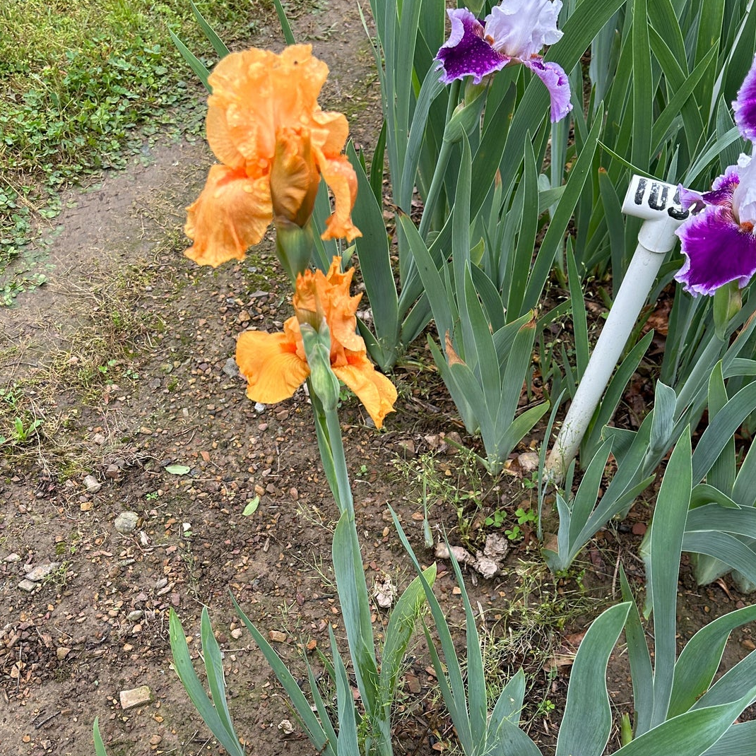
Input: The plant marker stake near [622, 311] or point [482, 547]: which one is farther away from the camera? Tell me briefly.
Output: It's point [482, 547].
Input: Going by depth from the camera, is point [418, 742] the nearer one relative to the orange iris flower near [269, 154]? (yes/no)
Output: no
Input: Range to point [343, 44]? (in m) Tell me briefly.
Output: The depth is 1.499 meters.
